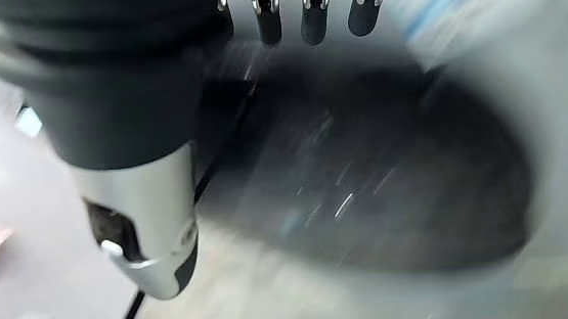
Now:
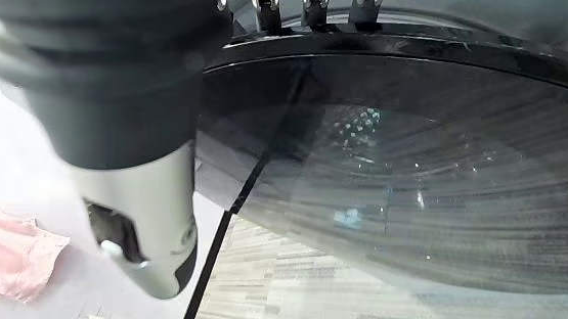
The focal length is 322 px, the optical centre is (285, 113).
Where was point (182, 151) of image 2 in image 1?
on the gripper
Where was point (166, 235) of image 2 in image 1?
on the gripper
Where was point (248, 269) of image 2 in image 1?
hidden
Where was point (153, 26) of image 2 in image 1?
on the gripper
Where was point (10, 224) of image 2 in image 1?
out of view
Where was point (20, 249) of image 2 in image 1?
out of view
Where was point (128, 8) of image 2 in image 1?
on the gripper
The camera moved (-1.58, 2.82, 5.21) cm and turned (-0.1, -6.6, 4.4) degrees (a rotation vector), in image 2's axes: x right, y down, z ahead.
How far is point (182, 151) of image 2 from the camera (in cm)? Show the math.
Match in image 1: it moves with the camera, so can't triangulate
Depth by eye ≈ 8.2 cm
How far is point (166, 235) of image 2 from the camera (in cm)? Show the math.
Match in image 1: it moves with the camera, so can't triangulate
Depth by eye ≈ 9.9 cm
